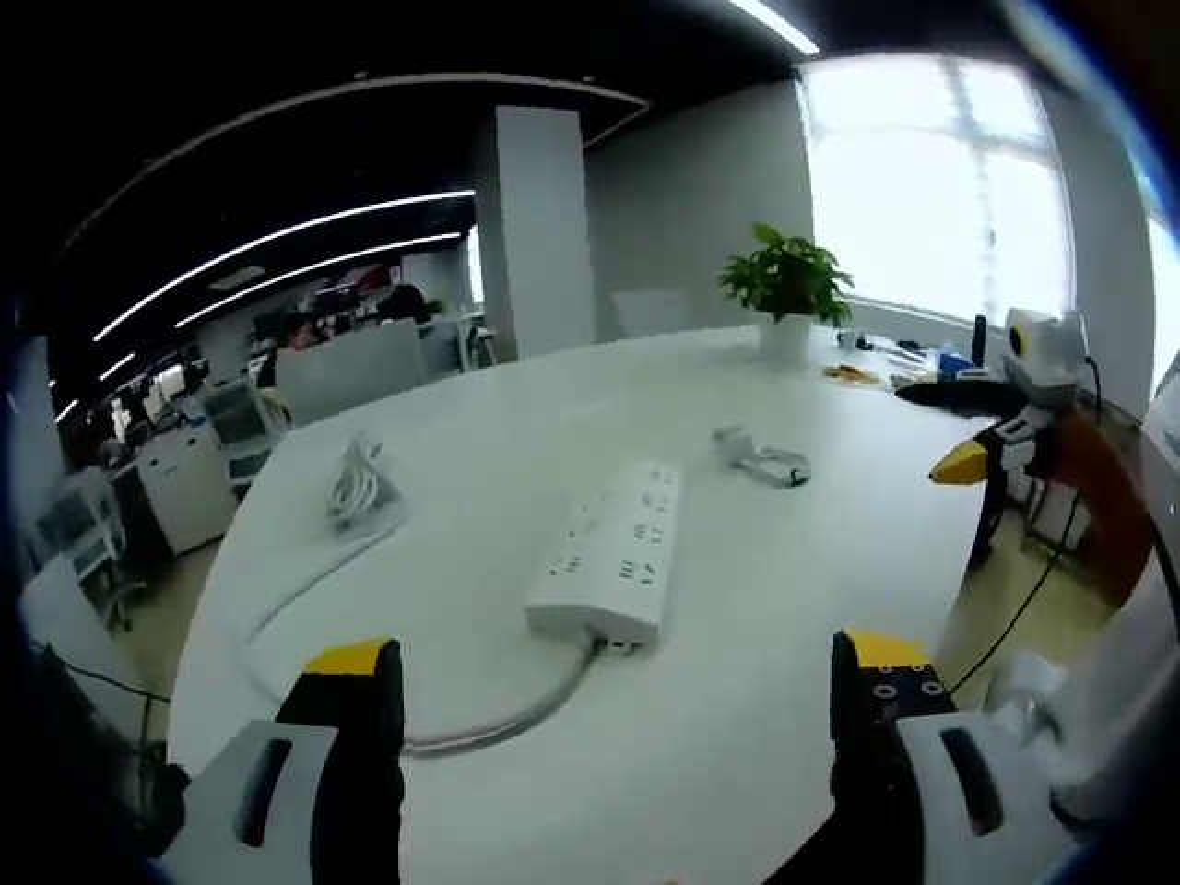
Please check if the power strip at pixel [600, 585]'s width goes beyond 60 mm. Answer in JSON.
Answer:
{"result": true}
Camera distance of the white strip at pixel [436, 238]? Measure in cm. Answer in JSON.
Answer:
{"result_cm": 437.1}
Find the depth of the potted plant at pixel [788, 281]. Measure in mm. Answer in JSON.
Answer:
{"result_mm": 809}
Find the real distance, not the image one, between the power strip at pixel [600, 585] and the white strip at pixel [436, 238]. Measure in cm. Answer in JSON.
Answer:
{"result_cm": 568.1}
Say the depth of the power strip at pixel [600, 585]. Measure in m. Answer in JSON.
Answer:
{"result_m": 0.244}
